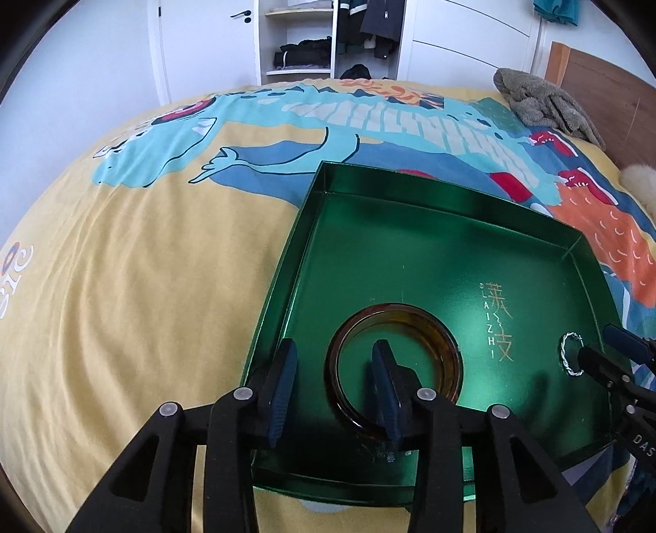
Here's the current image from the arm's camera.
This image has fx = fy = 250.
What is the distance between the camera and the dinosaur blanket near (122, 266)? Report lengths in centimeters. 16.5 cm
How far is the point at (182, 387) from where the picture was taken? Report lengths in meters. 0.115 m
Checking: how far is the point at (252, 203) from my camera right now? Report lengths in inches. 8.2 in
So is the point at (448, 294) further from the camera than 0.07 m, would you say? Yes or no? yes
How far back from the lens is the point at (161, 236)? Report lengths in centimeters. 18.6 cm
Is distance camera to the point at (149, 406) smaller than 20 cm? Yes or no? yes
